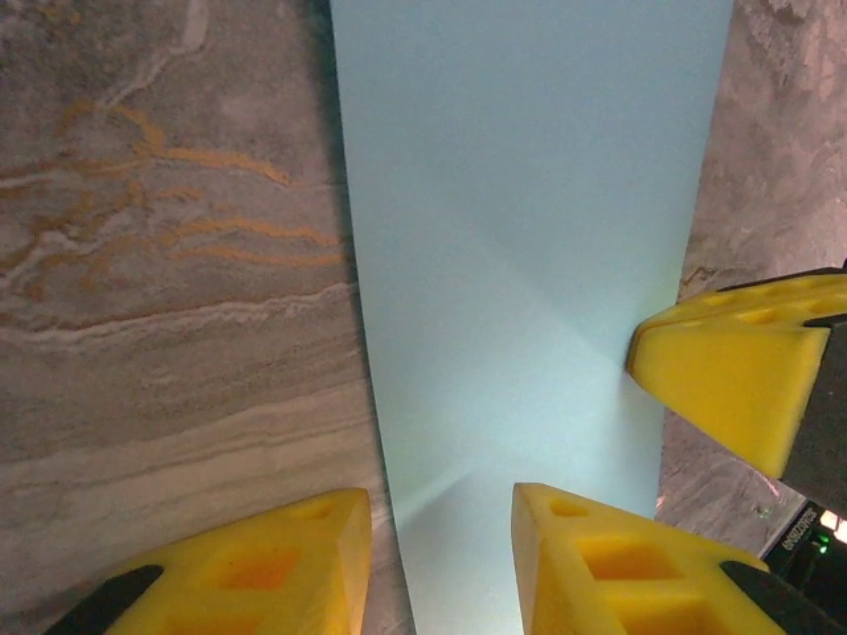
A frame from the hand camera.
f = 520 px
Prompt: The gripper must shift which way to line up with the paper at x=524, y=138, left or right?
Response: right

Prompt: What is the forward (approach-axis) distance from the jaw tips to the paper at x=524, y=138? Answer in millimetres.
Response: 30 millimeters

Prompt: Is the paper at x=524, y=138 higher or lower than the gripper's aim point in the wrist camera, and by what distance? Answer in millimetres.
Response: up: 61 millimeters

